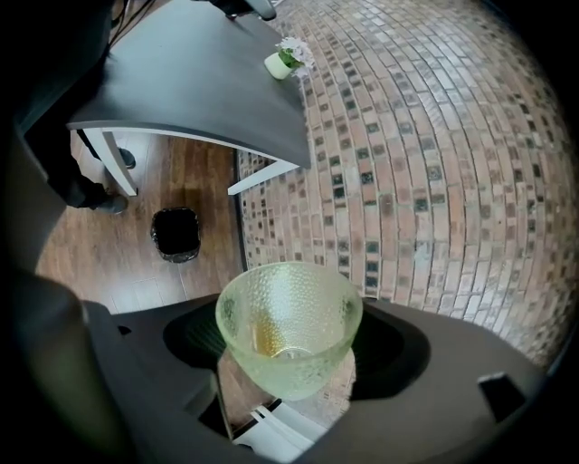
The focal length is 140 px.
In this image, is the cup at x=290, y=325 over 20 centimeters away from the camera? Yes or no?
No
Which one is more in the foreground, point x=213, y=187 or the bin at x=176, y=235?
the bin at x=176, y=235
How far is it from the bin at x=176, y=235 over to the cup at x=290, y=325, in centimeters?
Roughly 83.0 centimeters.
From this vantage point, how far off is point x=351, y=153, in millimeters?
About 480 millimeters from the camera.
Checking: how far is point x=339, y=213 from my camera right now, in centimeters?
Maybe 54.9 centimeters.
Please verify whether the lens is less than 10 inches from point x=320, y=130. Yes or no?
No
